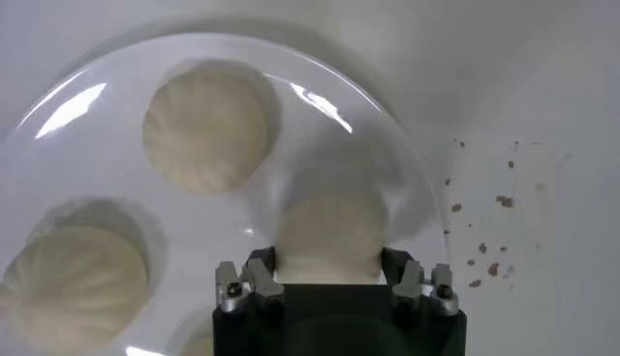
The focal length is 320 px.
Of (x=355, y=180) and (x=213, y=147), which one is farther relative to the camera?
(x=355, y=180)

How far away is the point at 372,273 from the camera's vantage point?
22.0 centimetres

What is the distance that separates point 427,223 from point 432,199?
0.71 inches

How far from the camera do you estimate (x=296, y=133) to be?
0.743 feet

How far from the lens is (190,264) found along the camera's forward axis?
0.23 m

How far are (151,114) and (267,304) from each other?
0.441 feet

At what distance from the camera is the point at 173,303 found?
0.762 ft

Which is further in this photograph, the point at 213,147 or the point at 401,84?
the point at 401,84

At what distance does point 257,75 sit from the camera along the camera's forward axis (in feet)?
0.70

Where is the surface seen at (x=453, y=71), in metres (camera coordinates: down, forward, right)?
(-0.084, 0.244, 0.107)

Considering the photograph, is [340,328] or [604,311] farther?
[604,311]

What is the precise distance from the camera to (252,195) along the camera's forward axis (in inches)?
9.12

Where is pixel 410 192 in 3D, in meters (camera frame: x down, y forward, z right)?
(0.008, 0.230, 0.069)

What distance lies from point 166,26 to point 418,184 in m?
0.21

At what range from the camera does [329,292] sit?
0.16m

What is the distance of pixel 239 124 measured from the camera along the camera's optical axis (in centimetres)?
20.1

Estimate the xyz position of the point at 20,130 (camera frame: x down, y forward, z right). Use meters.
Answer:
(-0.032, 0.198, -0.182)

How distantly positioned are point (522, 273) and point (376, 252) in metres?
0.13

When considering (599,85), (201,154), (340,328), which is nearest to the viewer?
(340,328)

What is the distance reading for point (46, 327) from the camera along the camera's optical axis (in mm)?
182

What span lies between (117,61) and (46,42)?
6.6 centimetres

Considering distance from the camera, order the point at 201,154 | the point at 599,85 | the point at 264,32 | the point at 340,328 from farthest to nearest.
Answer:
the point at 599,85
the point at 264,32
the point at 201,154
the point at 340,328

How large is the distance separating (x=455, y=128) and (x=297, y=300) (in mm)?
179
